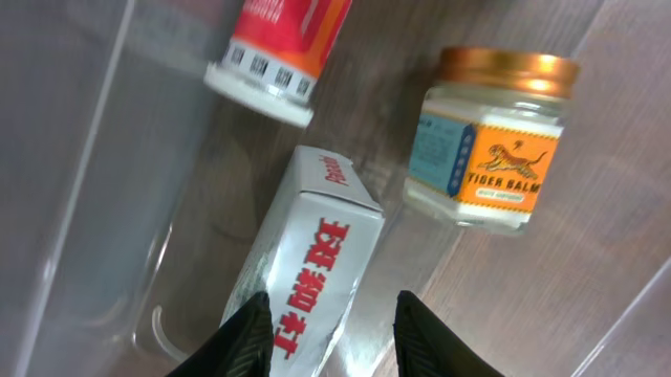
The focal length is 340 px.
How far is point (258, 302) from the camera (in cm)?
8.6
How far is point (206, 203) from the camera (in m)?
0.139
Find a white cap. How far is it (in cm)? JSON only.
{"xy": [280, 109], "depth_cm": 9.6}
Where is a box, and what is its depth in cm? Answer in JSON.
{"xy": [310, 252], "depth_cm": 8.9}
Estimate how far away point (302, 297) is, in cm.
9.2
